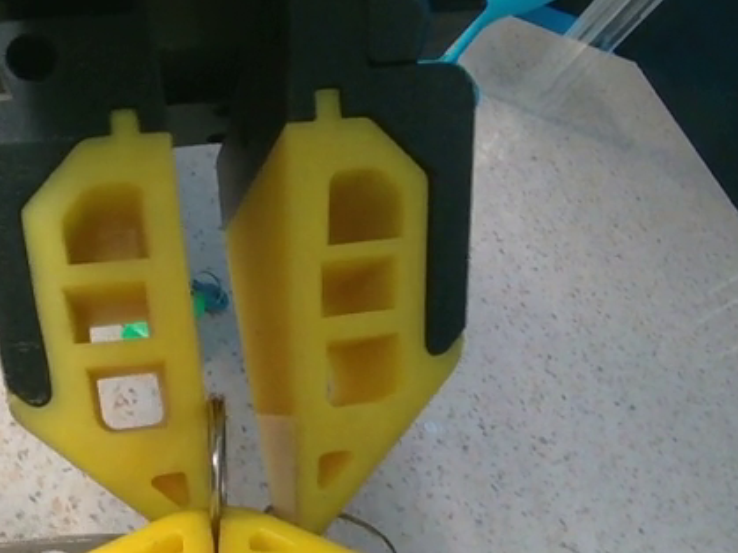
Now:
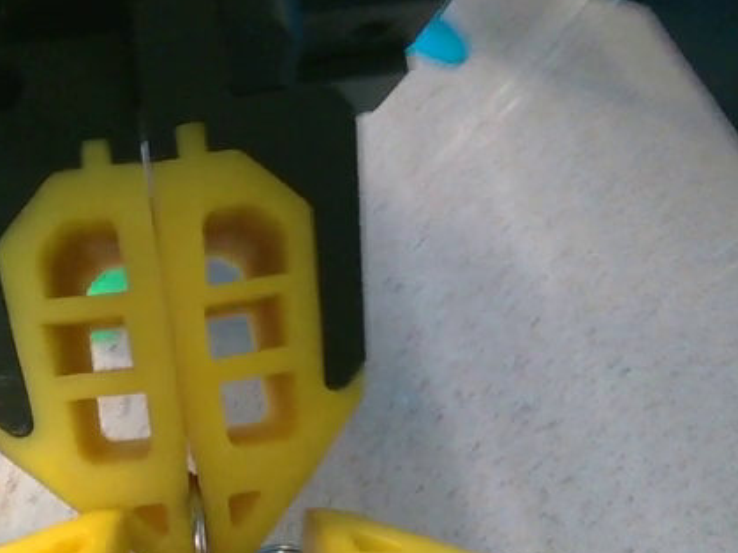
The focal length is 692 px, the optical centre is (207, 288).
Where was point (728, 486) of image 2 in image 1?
[727, 521]
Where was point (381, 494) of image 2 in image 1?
[415, 519]
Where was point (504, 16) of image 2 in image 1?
[509, 65]
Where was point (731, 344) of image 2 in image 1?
[724, 385]
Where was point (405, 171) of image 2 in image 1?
hidden
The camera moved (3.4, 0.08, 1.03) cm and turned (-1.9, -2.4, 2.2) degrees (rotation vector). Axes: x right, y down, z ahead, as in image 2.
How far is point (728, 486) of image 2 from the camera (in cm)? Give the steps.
In image 1: (727, 521)
Lens distortion: too large to triangulate
Estimated depth ≈ 35.3 cm
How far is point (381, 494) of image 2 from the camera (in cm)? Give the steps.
In image 1: (415, 519)
Lens distortion: small
With the camera's turn undone = (415, 519) rotated by (1.9, 2.4, -2.2) degrees = (453, 488)
Parallax in x = 453 - 381 = 72 px
Pixels from centre = 453 - 207 = 246 px
Depth = (focal length * move right - pixels from centre * move ahead) / parallax = (692 * 3.4 - 246 * 1.03) / 72 = (2352.8 - 253.38) / 72 = 2099.42 / 72 = 29.2 cm
